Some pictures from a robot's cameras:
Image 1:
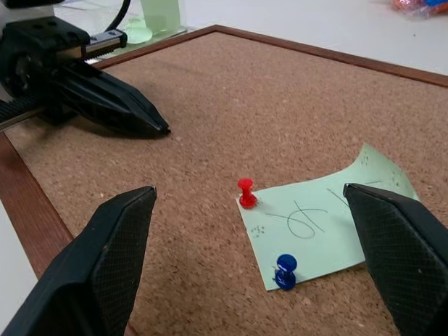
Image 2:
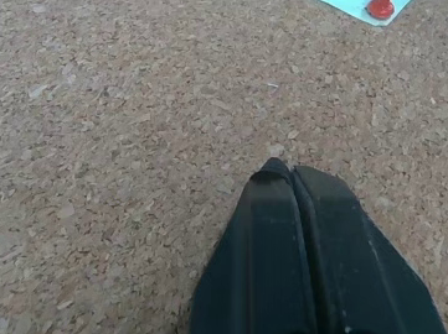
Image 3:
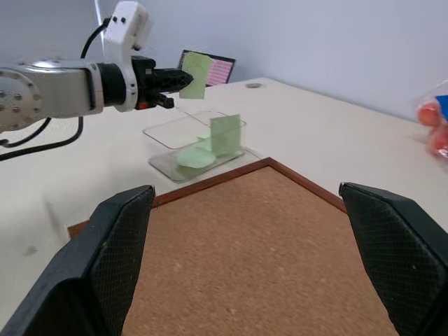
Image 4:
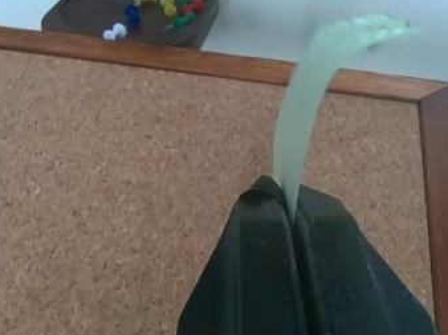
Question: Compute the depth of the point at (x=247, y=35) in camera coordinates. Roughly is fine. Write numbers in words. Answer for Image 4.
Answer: Thirty centimetres.

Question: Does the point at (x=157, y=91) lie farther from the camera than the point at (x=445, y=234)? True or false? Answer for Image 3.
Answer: True.

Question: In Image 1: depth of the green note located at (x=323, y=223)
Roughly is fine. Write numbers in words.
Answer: Twelve centimetres.

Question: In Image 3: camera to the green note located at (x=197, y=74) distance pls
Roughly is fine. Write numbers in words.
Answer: Forty centimetres.

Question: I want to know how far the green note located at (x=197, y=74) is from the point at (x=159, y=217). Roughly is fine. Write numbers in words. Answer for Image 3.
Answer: Twenty-one centimetres.

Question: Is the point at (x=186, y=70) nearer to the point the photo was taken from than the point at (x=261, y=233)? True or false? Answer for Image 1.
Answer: False.

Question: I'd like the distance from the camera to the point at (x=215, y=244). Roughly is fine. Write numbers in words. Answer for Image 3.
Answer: Thirty-one centimetres.

